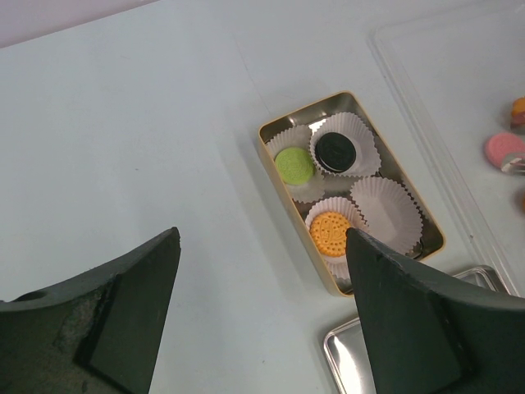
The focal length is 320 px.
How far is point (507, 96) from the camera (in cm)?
39.3
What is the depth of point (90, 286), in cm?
8.3
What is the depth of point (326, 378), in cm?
30.5
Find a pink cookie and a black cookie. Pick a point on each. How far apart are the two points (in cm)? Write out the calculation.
Pink cookie: at (502, 144), depth ≈ 36.9 cm
Black cookie: at (334, 148), depth ≈ 35.4 cm
Gap in the image plane ≈ 20.0 cm
Depth gap = 36.9 - 35.4 = 1.5 cm
Straight-line distance = sqrt(gap in the image plane^2 + depth gap^2) = sqrt(20.0^2 + 1.5^2) = 20.1 cm
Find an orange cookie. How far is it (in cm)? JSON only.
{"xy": [329, 227], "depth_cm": 33.1}
